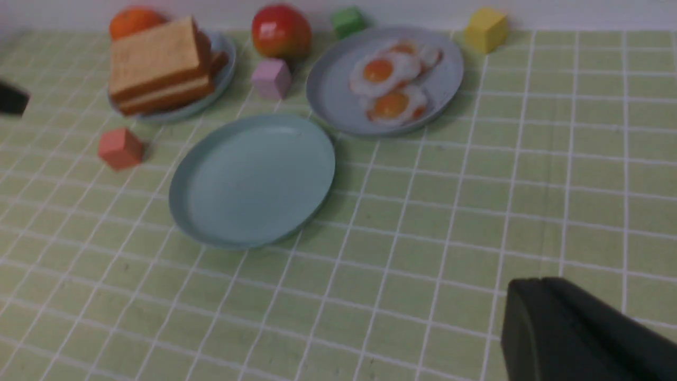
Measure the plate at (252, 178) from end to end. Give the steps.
Real size ≈ 18.4 cm
Opposite edges: (169, 201), (335, 162)
Apparent size = √((335 - 169)² + (201 - 162)²) = 171 px
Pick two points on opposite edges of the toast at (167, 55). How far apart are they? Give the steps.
Real size ≈ 13.1 cm
Opposite edges: (110, 74), (209, 42)
Apparent size = √((209 - 110)² + (74 - 42)²) = 104 px
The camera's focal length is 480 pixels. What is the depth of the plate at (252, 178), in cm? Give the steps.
Depth = focal length · real size / apparent size = 480 · 18.4 / 171 = 51.6 cm
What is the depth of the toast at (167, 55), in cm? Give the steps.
Depth = focal length · real size / apparent size = 480 · 13.1 / 104 = 60.5 cm
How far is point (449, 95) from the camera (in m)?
0.528
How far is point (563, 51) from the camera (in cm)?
54.3
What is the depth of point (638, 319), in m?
0.368
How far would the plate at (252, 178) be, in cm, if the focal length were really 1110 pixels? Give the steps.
Depth = focal length · real size / apparent size = 1110 · 18.4 / 171 = 119.4 cm
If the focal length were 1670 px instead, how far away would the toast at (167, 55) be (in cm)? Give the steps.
Depth = focal length · real size / apparent size = 1670 · 13.1 / 104 = 210.4 cm
